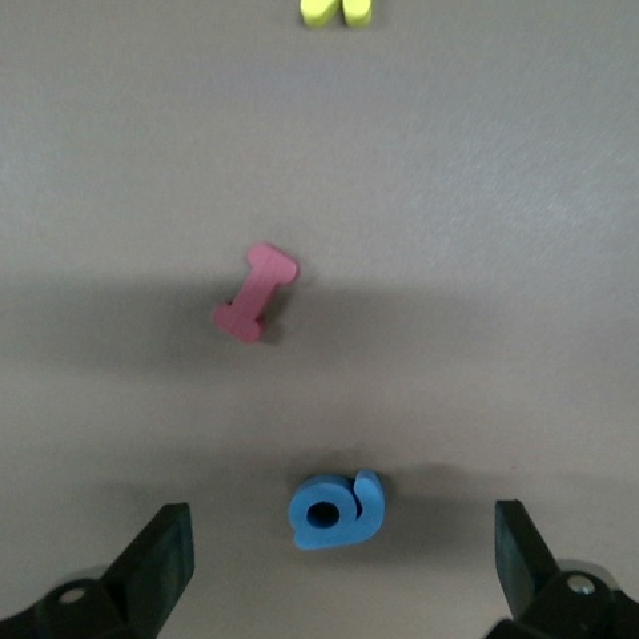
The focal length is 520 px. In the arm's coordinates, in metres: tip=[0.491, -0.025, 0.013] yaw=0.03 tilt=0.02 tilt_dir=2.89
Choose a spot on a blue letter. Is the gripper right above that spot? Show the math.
Blue letter: pixel (336, 510)
Spot straight below the gripper: (347, 494)
Gap right in the image ≈ -0.004 m
Gap up in the image ≈ -0.009 m
Image right, in the arm's axes = (cos(yaw), sin(yaw)) = (cos(0.03), sin(0.03)) = (1.000, 0.030)
Image up, in the arm's axes = (-sin(yaw), cos(yaw)) = (-0.030, 1.000)
Move = gap right · image right + gap up · image up = -0.004 · (1.000, 0.030) + (-0.009) · (-0.030, 1.000) = (-0.004, -0.009) m
Goal = tip + move = (0.491, -0.025) + (-0.004, -0.009) = (0.487, -0.034) m
Distance to move = √((-0.004)² + (-0.009)²) = 0.010 m
Lined up (within 0.02 m)? 0.010 < 0.02, so yes
